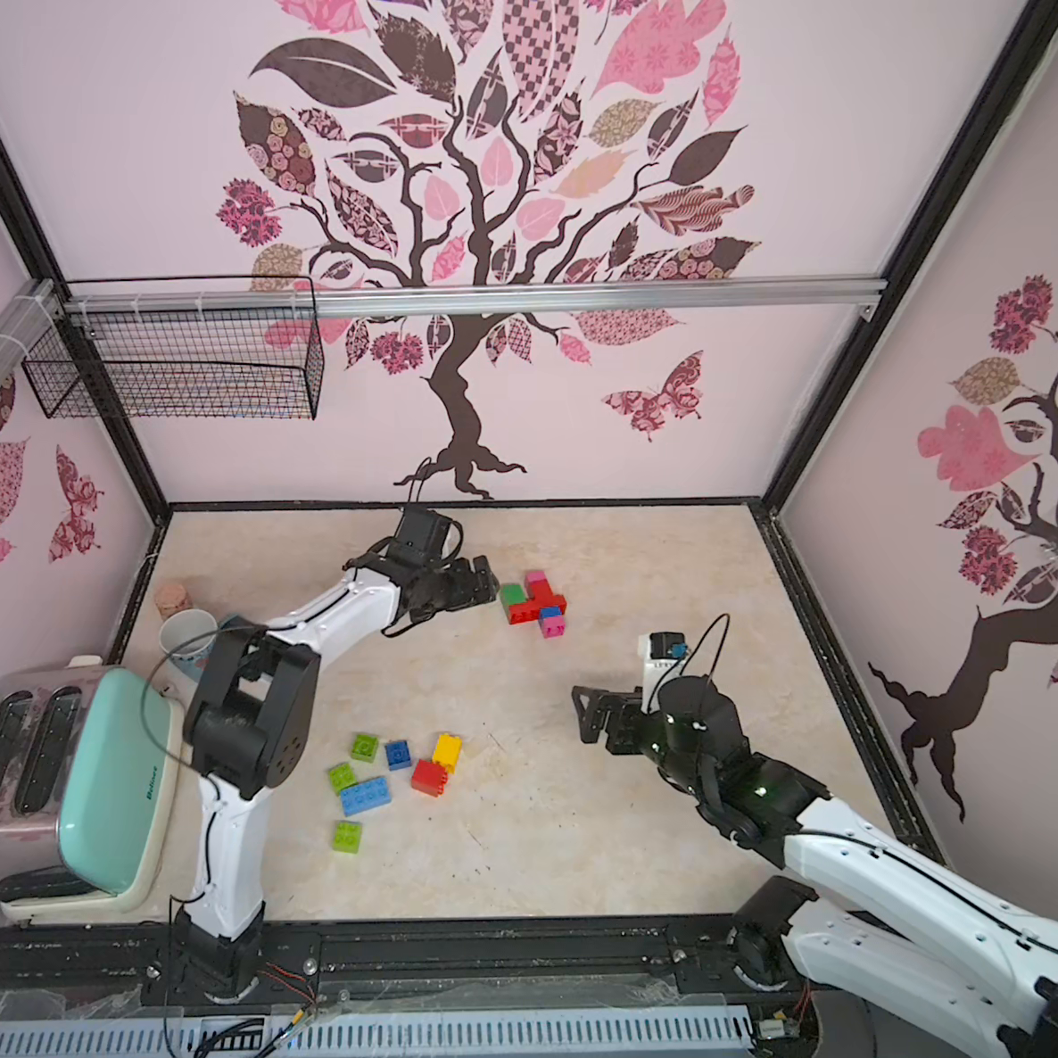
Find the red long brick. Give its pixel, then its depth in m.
(519, 613), 1.056 m
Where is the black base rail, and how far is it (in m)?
(425, 965), 0.765 m
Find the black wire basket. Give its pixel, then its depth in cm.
(94, 365), 100.0 cm
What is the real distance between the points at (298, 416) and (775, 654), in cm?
82.1
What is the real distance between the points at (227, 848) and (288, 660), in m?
0.197
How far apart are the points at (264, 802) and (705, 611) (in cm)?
80.0
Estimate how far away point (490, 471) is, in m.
1.223
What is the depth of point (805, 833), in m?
0.546
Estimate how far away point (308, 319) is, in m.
0.923
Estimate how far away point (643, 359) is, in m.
1.062
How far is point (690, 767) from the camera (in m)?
0.648
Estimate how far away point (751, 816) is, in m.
0.579
